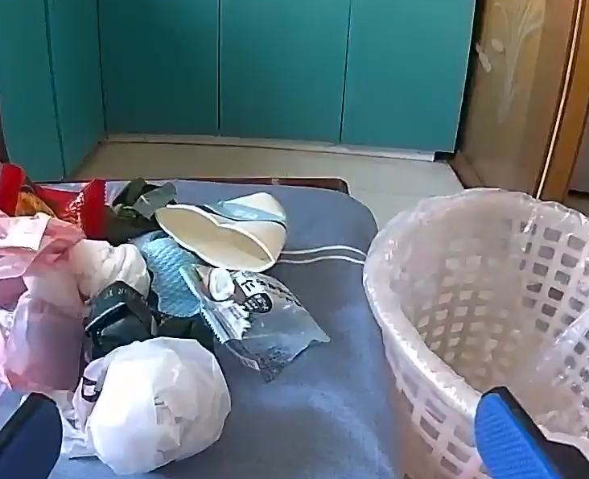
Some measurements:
* **depth of the spot at pixel (105, 64):** 148 centimetres.
* **straight-line distance the spot at pixel (276, 77) to the spot at pixel (283, 55):** 8 centimetres.
* **deeper of the spot at pixel (283, 55) and the spot at pixel (430, 210):** The spot at pixel (283, 55).
* **the spot at pixel (276, 77) camera depth:** 153 centimetres.
